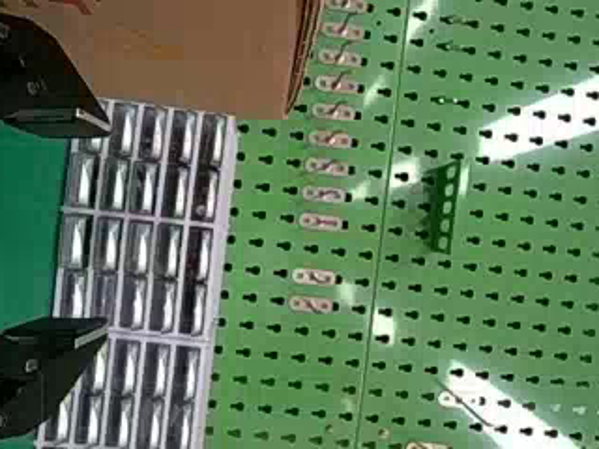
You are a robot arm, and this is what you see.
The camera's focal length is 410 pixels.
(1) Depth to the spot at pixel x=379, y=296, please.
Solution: About 71.1 cm.
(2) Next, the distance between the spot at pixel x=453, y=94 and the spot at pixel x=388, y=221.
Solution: About 26.4 cm.
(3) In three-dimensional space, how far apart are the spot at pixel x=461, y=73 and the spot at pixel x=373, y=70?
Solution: About 16.2 cm.
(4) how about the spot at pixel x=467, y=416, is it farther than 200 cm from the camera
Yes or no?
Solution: No.
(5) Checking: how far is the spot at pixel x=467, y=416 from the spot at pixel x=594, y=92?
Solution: About 63.4 cm.
